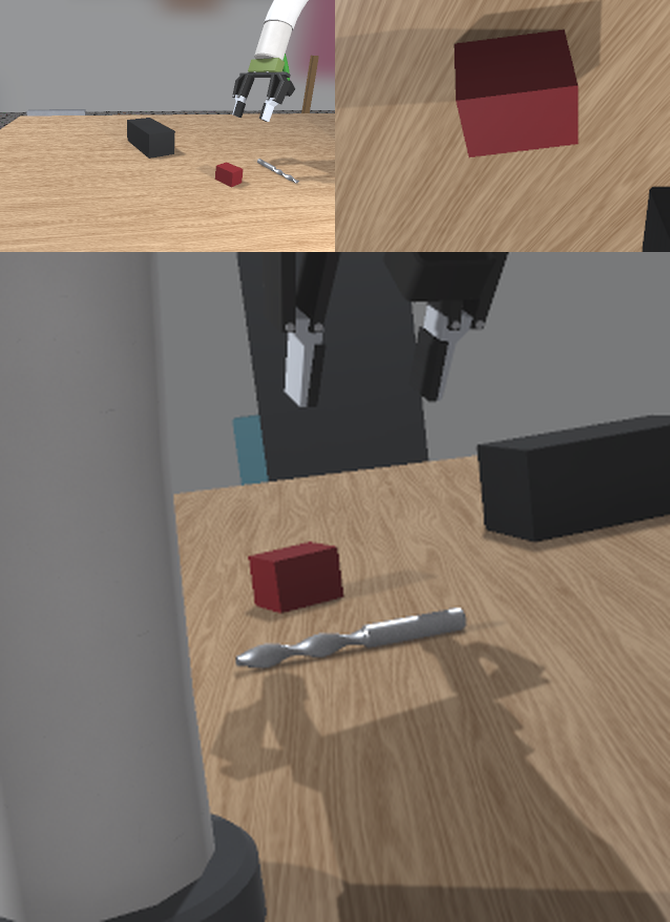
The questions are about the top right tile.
Estimate the real-world distance between point <597, 209> and the block located at <516, 94>.
14.3 centimeters.

Looking at this photo, is the block located at <516, 94> farther from the camera than point <571, 152>?
No.

In this picture, how far from the camera is point <522, 236>?
34.1 centimeters.

How far are point <484, 103> and point <556, 64> from each other?
3.1 centimeters.

distance from camera to point <484, 103>?
20.7 centimeters.

Say the depth of point <597, 209>.
32.6 centimeters.

dist point <571, 152> to point <521, 236>?
8.1 centimeters.

